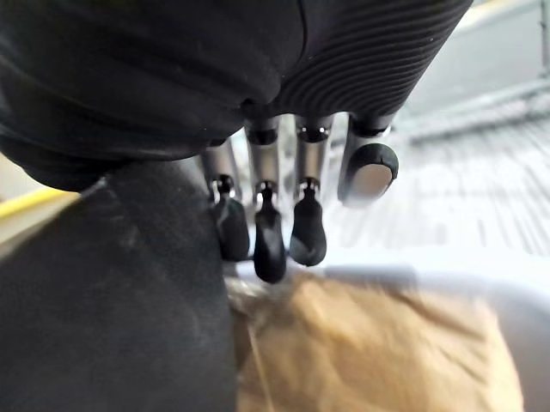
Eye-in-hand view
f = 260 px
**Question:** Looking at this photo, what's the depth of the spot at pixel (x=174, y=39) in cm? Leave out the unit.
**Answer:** 4.5

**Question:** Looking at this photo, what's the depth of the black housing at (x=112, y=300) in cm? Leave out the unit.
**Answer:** 6.9

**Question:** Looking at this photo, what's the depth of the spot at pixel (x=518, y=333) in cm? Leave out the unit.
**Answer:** 13.4

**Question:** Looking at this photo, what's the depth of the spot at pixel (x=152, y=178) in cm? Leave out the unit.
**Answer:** 8.3

